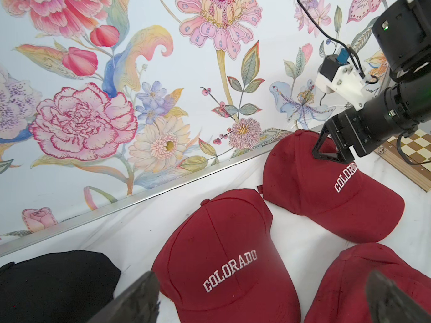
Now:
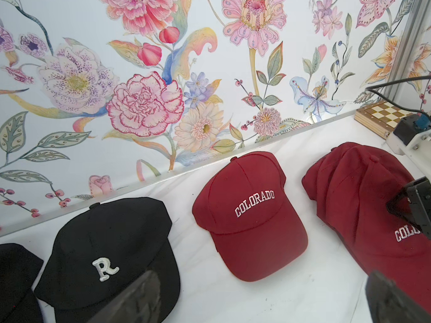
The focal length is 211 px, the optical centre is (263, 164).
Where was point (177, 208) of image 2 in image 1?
[130, 250]
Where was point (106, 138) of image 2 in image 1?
[36, 166]
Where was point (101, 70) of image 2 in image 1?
[11, 84]
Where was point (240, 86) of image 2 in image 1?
[208, 95]
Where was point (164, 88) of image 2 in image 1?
[108, 102]
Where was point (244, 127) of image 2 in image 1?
[217, 141]
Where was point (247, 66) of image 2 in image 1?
[215, 71]
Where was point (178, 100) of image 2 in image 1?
[128, 115]
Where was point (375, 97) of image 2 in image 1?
hidden
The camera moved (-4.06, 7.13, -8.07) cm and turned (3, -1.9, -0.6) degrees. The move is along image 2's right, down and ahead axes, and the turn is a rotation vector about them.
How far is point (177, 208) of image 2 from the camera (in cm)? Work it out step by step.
Same point in image 1: (130, 250)
Lens distortion: small, but non-square pixels can throw off triangulation
Depth ≈ 45.1 cm
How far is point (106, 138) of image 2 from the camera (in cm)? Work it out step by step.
Same point in image 1: (36, 166)
Lens distortion: small
Corrected for the turn = (36, 166) rotated by (-3, 1.9, 0.6) degrees = (50, 175)
Disparity in x = 50 − 106 = -56 px
Pixels from centre = 50 − 263 = -213 px
Depth = (focal length × move right − pixels from centre × move ahead) / disparity = (211 × (-4.06) − (-213) × (-8.07)) / (-56) = (-856.66 − 1718.91) / (-56) = -2575.57 / (-56) = 46.0 cm
